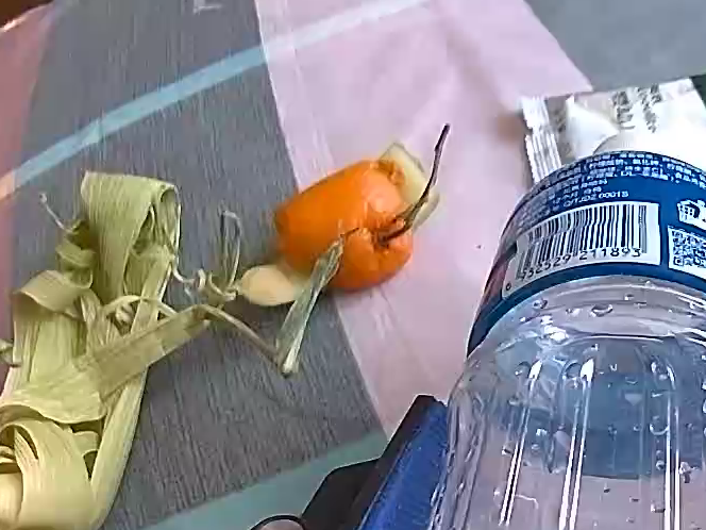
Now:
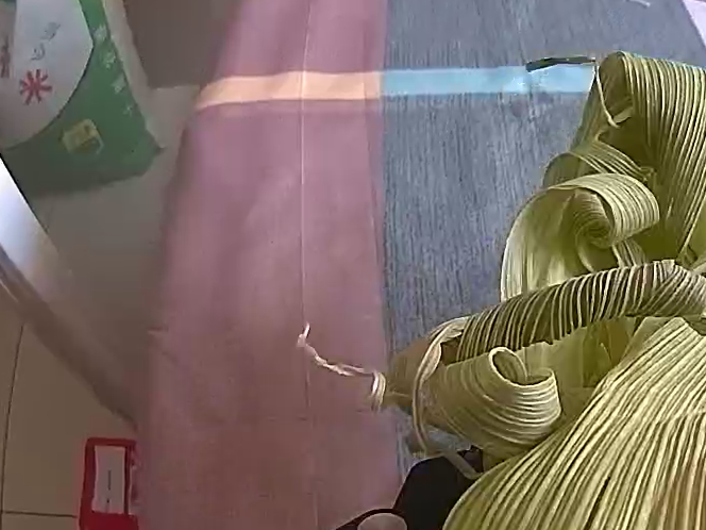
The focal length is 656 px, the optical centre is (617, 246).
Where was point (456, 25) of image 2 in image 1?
[67, 103]
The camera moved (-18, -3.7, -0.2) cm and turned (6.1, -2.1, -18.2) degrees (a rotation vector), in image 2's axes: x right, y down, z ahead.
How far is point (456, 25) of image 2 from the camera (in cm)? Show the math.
In image 1: (67, 103)
Lens distortion: too large to triangulate
Estimated depth ≈ 27.9 cm
